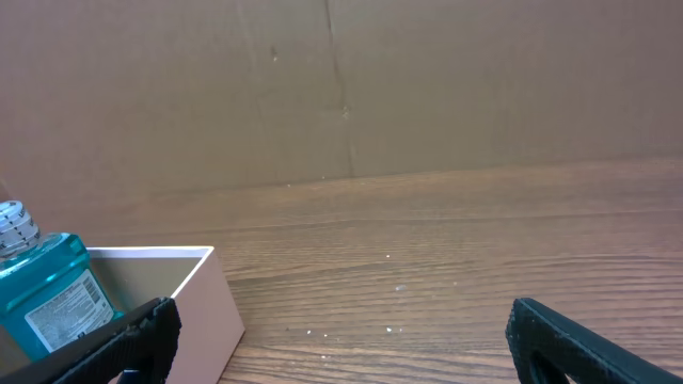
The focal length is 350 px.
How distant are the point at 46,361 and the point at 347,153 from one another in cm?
57.3

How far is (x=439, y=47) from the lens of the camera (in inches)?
20.46

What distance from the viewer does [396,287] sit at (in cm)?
36.9

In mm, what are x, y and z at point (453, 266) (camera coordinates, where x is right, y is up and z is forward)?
(127, -84, 384)

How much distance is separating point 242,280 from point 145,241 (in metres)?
0.230

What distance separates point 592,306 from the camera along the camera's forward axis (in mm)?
307

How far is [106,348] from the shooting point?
0.068m

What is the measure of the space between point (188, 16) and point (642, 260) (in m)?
0.687

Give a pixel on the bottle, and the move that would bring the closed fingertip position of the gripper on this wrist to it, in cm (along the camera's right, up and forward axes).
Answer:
[48, 293], offset (-23.3, -4.8, 18.1)

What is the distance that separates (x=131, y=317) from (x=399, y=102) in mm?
539

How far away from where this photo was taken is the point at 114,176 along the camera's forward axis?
0.729 metres

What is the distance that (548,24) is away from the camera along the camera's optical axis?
0.484 metres

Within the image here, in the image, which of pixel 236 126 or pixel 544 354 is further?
pixel 236 126

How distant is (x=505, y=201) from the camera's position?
0.489 meters

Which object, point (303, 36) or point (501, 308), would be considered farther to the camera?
point (303, 36)

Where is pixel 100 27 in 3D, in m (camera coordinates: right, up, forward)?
(-0.406, 0.280, 0.586)

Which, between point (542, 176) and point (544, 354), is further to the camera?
point (542, 176)

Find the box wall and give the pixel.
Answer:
(208, 304)

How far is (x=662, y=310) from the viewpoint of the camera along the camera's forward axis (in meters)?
0.292
